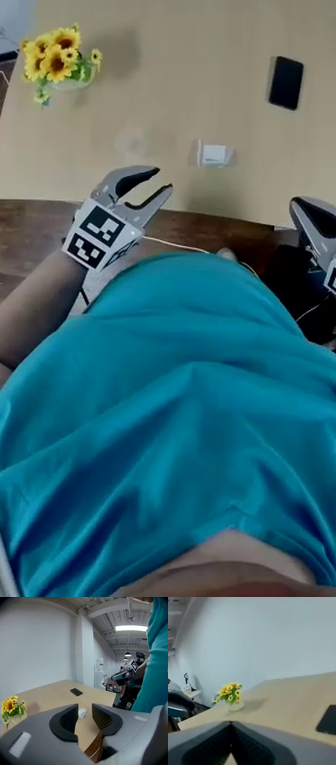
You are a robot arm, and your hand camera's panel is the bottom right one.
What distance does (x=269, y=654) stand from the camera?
1.20m

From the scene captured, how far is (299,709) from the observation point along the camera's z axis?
507 millimetres

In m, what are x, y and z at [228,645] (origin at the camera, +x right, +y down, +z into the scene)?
(-0.345, -0.532, 1.587)

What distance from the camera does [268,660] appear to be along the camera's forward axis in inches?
48.80

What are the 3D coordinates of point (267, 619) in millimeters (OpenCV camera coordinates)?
(168, -619, 1052)

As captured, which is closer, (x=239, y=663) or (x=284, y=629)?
(x=284, y=629)

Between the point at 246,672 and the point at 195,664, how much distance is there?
183.3 centimetres

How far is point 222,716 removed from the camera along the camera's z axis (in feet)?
2.18

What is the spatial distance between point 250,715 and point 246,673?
1.00 m

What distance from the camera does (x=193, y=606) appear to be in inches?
72.55

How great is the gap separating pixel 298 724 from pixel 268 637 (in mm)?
941

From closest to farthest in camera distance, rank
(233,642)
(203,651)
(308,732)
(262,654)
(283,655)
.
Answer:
(308,732), (283,655), (262,654), (233,642), (203,651)

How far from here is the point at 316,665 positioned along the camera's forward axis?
91.4cm

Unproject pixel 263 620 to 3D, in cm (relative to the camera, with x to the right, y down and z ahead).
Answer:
(13.3, -62.2, 108.5)

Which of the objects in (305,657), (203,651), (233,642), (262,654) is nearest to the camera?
(305,657)

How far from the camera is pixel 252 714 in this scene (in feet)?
1.93

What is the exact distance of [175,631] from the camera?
314.6cm

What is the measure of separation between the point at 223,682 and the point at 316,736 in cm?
185.7

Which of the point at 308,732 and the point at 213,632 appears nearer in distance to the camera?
the point at 308,732

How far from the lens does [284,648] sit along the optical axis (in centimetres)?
106.4

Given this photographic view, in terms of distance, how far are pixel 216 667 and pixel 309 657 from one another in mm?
1605

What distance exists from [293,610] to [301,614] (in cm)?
8.8
